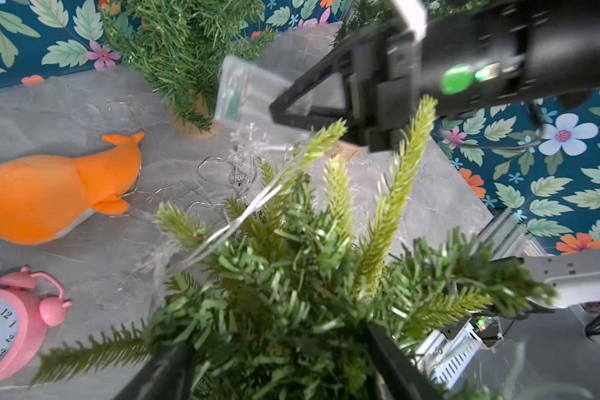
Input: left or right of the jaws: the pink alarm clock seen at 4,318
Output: left
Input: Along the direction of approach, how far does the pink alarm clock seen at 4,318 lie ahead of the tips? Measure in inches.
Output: 5.4
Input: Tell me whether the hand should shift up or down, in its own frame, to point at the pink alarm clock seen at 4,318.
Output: down
